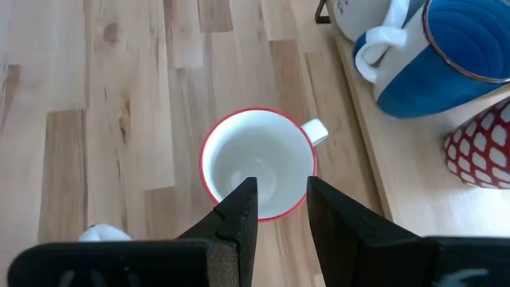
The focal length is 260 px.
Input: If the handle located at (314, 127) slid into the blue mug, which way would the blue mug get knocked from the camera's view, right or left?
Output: Right.
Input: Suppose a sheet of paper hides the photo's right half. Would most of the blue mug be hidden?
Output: Yes.
